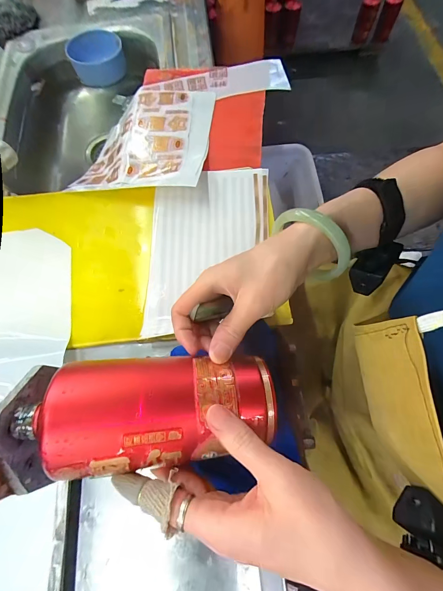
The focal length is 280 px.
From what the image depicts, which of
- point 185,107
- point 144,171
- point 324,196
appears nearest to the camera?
point 144,171

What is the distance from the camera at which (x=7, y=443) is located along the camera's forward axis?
206mm

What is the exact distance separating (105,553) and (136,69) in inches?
34.14

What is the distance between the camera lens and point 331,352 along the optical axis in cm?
41.2

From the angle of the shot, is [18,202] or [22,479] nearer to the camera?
[22,479]

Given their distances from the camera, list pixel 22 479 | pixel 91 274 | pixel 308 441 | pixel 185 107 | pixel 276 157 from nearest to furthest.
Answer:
1. pixel 22 479
2. pixel 308 441
3. pixel 91 274
4. pixel 185 107
5. pixel 276 157

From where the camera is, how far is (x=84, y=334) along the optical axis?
348 millimetres

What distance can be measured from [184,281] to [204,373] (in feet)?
0.582

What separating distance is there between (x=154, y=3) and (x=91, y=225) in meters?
0.582

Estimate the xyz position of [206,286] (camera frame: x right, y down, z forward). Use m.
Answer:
(-0.013, -0.008, 0.235)

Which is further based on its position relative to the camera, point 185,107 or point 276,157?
point 276,157

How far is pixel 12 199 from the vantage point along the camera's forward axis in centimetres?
41.9

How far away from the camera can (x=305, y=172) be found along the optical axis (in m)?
1.082

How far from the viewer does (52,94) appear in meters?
0.629

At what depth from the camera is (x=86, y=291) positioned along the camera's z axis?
370 millimetres

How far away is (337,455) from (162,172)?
474mm

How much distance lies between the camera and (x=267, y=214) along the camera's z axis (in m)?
0.389

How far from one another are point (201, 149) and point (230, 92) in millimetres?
163

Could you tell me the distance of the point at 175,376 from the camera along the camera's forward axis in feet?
0.751

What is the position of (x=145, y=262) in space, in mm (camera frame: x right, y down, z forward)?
(-104, -45, 382)

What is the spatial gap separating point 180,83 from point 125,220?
0.294 m

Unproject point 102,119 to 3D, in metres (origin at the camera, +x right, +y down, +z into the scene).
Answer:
(-0.287, -0.426, 0.673)

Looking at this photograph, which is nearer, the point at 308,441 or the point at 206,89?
the point at 308,441
